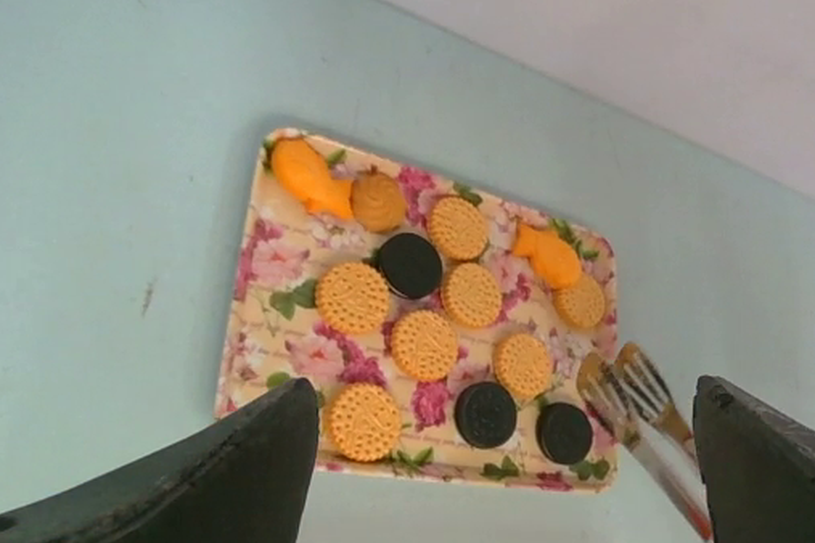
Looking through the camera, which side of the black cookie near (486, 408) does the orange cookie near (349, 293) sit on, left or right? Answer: left
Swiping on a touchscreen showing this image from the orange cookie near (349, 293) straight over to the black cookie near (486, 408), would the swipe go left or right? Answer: right
